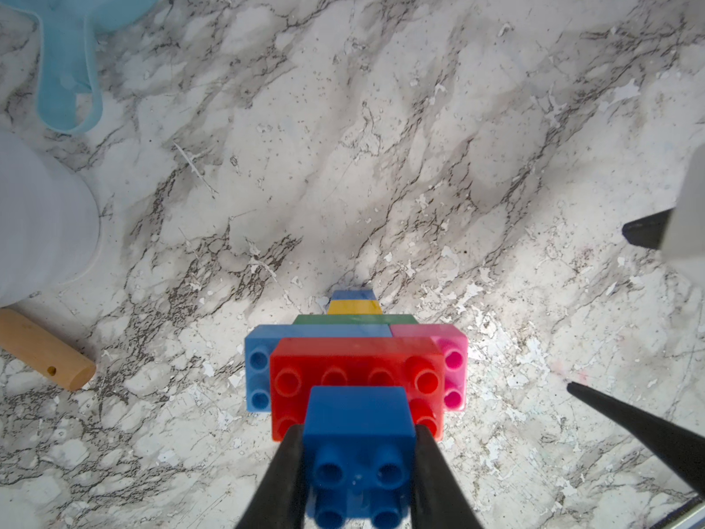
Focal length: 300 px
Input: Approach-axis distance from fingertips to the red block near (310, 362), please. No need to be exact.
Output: 1 centimetre.
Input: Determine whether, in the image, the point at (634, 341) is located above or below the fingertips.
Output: In the image, the point at (634, 341) is above the fingertips.
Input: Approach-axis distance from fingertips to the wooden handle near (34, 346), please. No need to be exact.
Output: 11 centimetres.
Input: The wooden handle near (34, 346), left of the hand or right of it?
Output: For the wooden handle near (34, 346), it's left.
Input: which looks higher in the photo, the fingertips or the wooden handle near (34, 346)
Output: The wooden handle near (34, 346) is higher in the photo.
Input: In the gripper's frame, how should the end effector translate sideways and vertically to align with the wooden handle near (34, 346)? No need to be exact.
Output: Move the gripper 23 centimetres to the left and 6 centimetres down.
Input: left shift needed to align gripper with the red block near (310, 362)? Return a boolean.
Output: true
